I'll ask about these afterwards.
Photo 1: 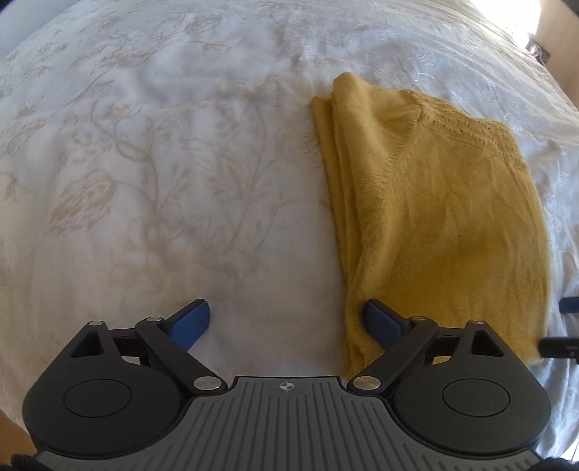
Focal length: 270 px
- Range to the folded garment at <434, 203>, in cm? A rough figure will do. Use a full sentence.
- From the look of it, the folded garment at <434, 203> is 16 cm from the camera.
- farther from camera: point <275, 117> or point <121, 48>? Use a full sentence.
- For point <275, 117> versus point <121, 48>, the deeper object is point <121, 48>.
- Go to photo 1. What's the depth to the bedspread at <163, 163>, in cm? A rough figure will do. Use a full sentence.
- The camera is separated from the bedspread at <163, 163> by 16 cm.
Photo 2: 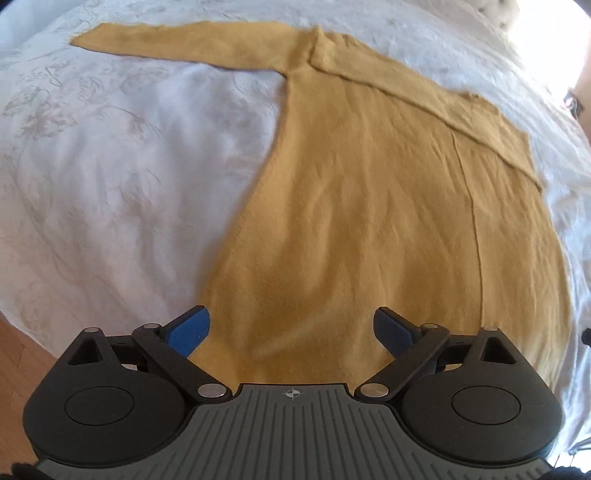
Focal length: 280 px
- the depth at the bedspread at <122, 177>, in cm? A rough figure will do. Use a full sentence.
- The distance from the camera to the bedspread at <122, 177> is 19 cm.
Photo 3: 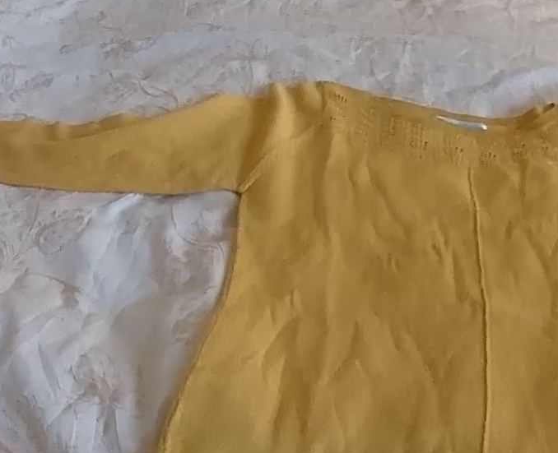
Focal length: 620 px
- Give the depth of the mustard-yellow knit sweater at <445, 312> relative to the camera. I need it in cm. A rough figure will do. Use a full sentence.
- The mustard-yellow knit sweater at <445, 312> lies at roughly 45 cm from the camera.
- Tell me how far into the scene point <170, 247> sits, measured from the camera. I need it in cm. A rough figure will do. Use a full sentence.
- The scene depth at point <170, 247> is 52 cm.
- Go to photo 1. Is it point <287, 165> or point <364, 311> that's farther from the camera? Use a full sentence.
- Between point <364, 311> and point <287, 165>, the one that lies farther from the camera is point <287, 165>.
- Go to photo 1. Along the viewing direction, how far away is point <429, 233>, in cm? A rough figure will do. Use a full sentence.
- The camera is separated from point <429, 233> by 15 cm.
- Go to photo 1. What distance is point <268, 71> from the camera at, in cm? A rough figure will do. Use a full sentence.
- The estimated depth of point <268, 71> from the camera is 22 cm.
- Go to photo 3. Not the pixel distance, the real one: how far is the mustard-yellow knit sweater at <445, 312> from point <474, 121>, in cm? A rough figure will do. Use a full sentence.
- distance from the mustard-yellow knit sweater at <445, 312> to point <474, 121> is roughly 26 cm
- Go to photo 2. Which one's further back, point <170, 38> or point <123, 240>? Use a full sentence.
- Ranking point <170, 38> and point <123, 240> by depth, the farther comes out as point <170, 38>.
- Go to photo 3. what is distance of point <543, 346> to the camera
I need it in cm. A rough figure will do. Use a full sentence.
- In camera coordinates, point <543, 346> has a depth of 42 cm.
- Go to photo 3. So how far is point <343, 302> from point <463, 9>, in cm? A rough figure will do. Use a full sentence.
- The Euclidean distance from point <343, 302> to point <463, 9> measures 55 cm.
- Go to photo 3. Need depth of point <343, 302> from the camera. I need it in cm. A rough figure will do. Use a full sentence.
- Relative to the camera, point <343, 302> sits at a depth of 46 cm.
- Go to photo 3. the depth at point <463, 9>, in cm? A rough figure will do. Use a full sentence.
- Point <463, 9> lies at roughly 81 cm from the camera.
